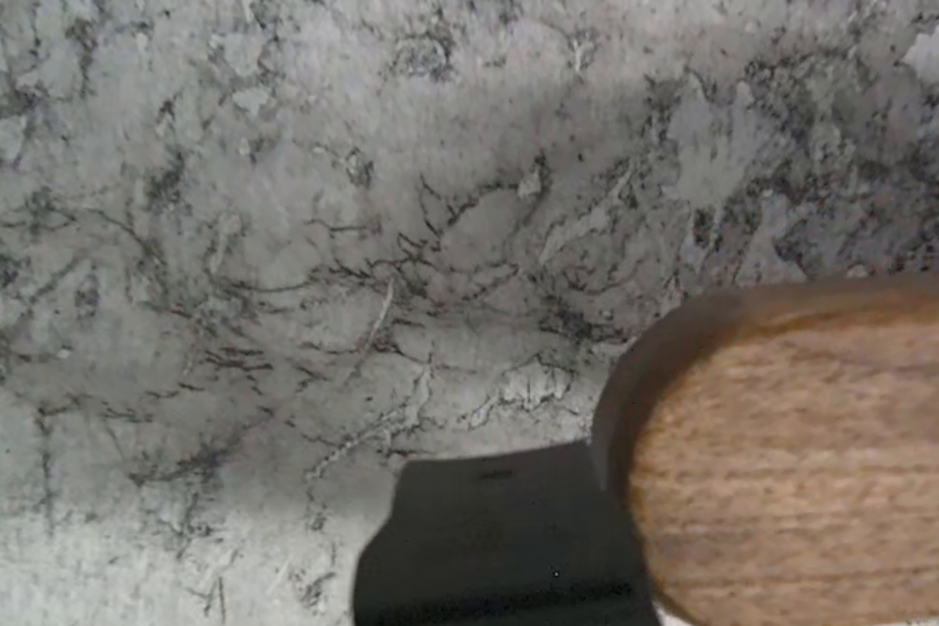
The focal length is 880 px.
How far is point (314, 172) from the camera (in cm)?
19.6
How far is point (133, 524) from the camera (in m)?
0.197
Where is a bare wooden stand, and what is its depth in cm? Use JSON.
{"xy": [834, 435], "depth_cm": 12.5}
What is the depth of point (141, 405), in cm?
19.6
